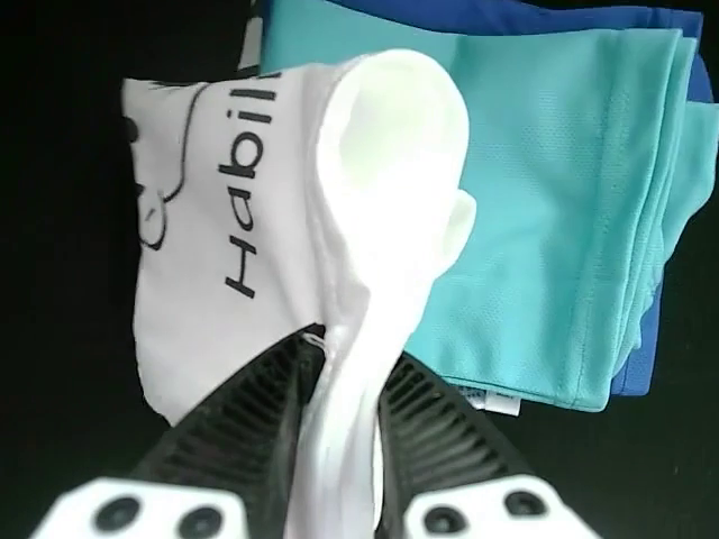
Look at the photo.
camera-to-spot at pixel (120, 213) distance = 243 mm.
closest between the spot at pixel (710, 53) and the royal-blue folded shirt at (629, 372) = The royal-blue folded shirt at (629, 372).
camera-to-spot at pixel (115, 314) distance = 245 mm.
